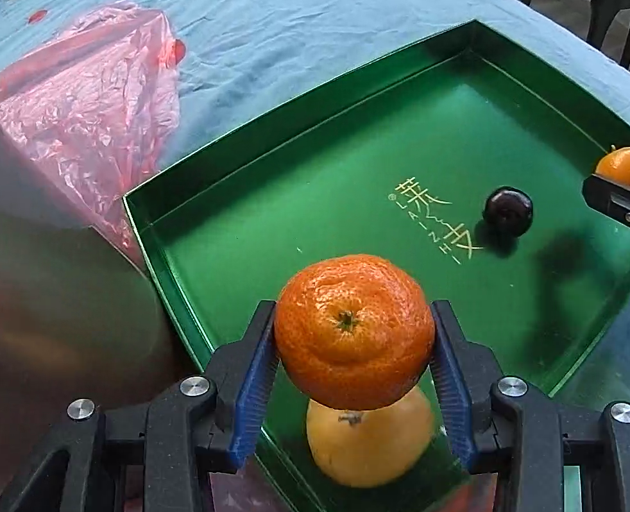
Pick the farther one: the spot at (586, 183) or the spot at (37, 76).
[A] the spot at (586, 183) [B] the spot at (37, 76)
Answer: B
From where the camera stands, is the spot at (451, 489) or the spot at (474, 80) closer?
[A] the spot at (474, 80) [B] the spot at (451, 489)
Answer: B
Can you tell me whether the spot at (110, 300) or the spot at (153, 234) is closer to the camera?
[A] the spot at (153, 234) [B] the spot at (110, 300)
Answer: B
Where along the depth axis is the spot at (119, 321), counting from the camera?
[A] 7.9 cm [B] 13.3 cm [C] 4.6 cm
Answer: B
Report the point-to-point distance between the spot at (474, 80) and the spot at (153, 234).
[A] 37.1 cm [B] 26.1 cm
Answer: B
